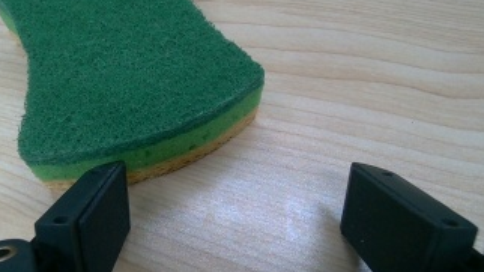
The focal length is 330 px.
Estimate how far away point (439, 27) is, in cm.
15.4
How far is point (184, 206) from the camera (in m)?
0.110
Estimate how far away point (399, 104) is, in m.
0.132
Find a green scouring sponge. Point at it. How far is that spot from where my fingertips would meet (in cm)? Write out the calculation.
Where the fingertips would meet: at (234, 191), depth ≈ 11.2 cm
Green scouring sponge: at (146, 86), depth ≈ 10.0 cm
Ahead = object depth - fingertip depth = 10.0 - 11.2 = -1.2 cm
Right of the fingertips ≈ -2.8 cm
Down from the fingertips ≈ -3.3 cm
Distance = sqrt(ahead^2 + right^2 + down^2) = sqrt((-1.2)^2 + (-2.8)^2 + (-3.3)^2) = 4.5 cm
